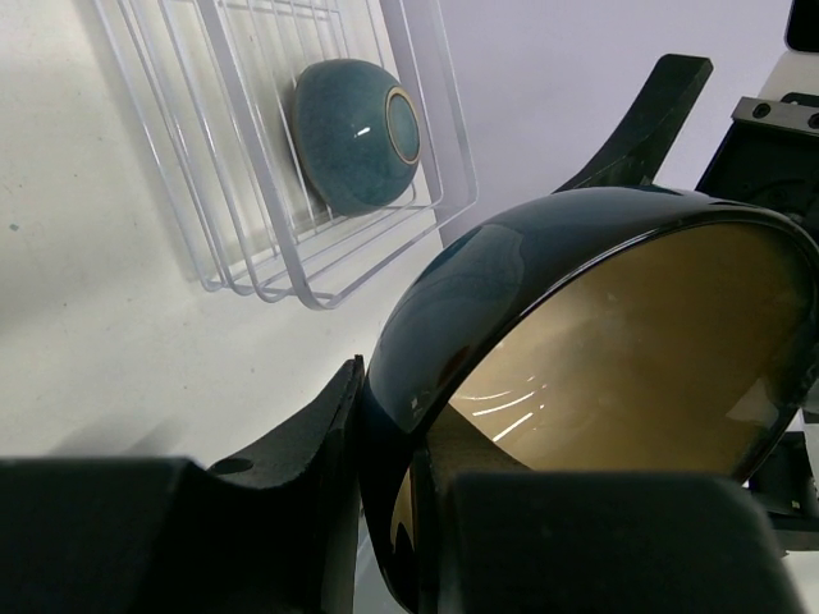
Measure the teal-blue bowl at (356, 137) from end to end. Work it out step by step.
True span: about 12.8 cm
Opposite edges: (345, 59), (368, 211)
Apparent span = sqrt((368 - 345)^2 + (211 - 59)^2) = 154 px
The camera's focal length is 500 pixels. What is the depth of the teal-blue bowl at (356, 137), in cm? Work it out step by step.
Depth = focal length * true span / apparent span = 500 * 12.8 / 154 = 41.6 cm
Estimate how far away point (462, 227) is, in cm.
74.9
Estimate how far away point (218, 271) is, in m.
0.358
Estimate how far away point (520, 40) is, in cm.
61.0
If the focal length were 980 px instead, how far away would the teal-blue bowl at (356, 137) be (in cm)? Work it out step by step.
Depth = focal length * true span / apparent span = 980 * 12.8 / 154 = 81.5 cm
